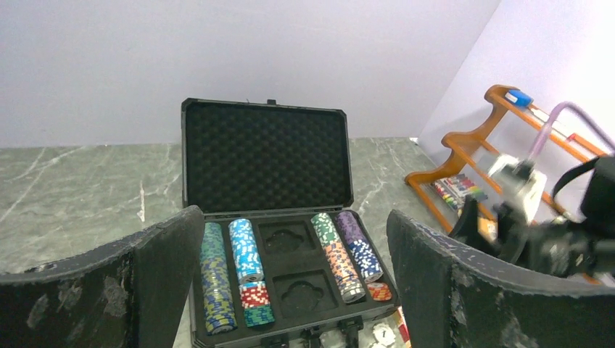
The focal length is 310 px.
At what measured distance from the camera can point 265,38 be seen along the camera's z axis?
25.74 inches

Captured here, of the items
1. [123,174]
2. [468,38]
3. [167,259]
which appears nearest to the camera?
[167,259]

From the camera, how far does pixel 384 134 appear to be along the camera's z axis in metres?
1.023

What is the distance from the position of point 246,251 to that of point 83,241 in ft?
0.868

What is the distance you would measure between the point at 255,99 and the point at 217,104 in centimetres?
18.6

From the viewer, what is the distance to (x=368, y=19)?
71.6 centimetres

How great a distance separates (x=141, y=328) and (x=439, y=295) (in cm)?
8.8

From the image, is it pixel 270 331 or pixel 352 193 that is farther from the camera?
pixel 352 193

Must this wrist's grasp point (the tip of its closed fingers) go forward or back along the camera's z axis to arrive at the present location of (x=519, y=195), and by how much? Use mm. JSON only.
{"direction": "forward", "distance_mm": 158}

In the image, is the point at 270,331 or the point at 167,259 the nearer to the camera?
the point at 167,259

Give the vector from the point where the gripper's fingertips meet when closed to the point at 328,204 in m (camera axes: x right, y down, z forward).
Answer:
(0.050, 0.042, 0.500)

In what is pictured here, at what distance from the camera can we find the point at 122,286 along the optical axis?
83 millimetres

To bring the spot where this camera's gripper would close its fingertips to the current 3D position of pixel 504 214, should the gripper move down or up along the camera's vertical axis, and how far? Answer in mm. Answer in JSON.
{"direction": "down", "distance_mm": 25}

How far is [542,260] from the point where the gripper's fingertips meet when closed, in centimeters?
28.0

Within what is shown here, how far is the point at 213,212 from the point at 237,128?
0.532ft

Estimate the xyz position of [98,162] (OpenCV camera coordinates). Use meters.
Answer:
(-0.420, -0.028, 0.625)

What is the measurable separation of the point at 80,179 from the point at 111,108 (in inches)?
6.01

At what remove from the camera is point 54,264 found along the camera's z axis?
8.0cm

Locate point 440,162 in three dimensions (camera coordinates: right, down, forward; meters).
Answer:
(0.423, -0.044, 0.987)

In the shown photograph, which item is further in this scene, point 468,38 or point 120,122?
point 468,38

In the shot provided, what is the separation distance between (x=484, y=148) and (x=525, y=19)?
33.1 cm

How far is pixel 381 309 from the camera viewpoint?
497 mm

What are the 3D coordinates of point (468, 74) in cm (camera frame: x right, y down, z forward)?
(47.8, -30.2, 92.1)

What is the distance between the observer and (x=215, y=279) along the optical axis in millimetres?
441

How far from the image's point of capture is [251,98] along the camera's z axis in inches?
29.20

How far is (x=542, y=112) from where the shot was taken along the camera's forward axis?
0.703m

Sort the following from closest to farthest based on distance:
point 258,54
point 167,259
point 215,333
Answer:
point 167,259
point 215,333
point 258,54
